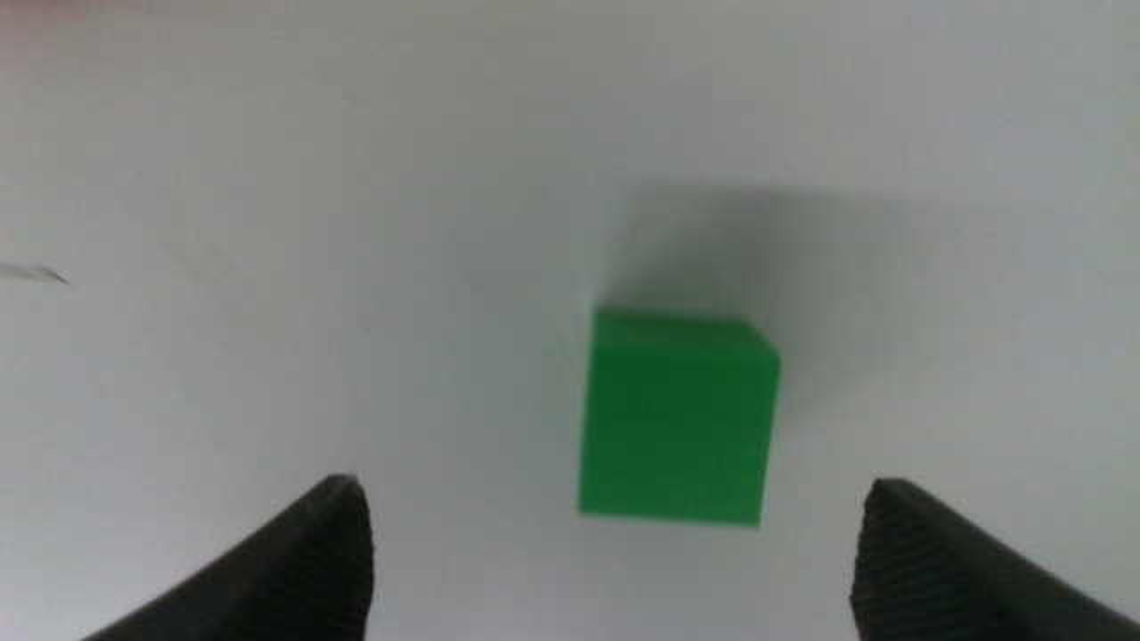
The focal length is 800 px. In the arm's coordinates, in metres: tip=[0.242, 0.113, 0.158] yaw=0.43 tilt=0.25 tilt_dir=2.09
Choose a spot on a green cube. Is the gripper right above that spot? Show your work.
Green cube: at (679, 417)
Where the gripper would land: (600, 423)
Gap right in the image ≈ 0.019 m
Gap up in the image ≈ 0.001 m
Image right, in the arm's axes = (cos(yaw), sin(yaw)) = (cos(0.43), sin(0.43)) = (0.909, 0.417)
Image up, in the arm's axes = (-sin(yaw), cos(yaw)) = (-0.417, 0.909)
Move = gap right × image right + gap up × image up = 0.019 × (0.909, 0.417) + 0.001 × (-0.417, 0.909) = (0.017, 0.009) m
New position = tip + move = (0.242, 0.113) + (0.017, 0.009) = (0.259, 0.122) m
Distance to move = √(0.017² + 0.009²) = 0.019 m
Lined up (within 0.02 m)? 0.019 < 0.02, so yes
